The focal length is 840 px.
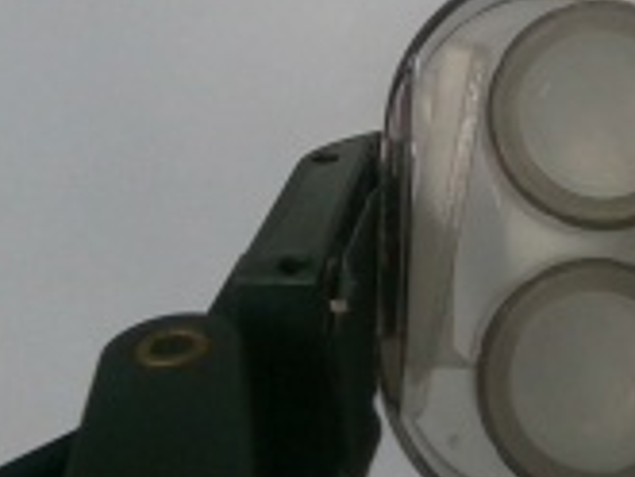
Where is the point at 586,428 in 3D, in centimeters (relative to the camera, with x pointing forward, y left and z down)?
(8.0, -2.6, 1.9)

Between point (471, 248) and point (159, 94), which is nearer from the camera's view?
point (471, 248)

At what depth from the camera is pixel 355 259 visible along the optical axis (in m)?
0.084

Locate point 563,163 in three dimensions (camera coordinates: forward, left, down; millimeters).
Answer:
(78, -24, -7)

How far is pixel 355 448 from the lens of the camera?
0.082m

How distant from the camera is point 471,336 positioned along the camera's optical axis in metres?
0.085

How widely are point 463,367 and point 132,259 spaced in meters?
0.121

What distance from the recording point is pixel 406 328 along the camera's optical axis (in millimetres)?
90

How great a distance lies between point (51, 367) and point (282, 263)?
13.1cm

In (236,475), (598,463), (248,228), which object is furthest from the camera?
(248,228)

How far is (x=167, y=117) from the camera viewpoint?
197mm

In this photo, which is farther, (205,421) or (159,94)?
(159,94)

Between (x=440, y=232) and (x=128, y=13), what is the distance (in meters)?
0.141

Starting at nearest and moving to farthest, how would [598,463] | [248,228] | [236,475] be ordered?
[236,475] → [598,463] → [248,228]

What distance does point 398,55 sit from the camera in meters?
0.183

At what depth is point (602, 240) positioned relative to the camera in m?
0.078

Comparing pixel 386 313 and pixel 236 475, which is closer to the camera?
pixel 236 475

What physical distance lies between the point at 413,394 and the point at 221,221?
0.346ft

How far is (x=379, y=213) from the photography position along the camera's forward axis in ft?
0.304

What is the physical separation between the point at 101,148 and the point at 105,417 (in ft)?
0.471

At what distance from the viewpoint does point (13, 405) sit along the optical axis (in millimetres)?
196

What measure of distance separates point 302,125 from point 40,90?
65 millimetres

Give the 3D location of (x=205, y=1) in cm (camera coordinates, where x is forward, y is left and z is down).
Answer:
(19.9, 2.5, -5.6)
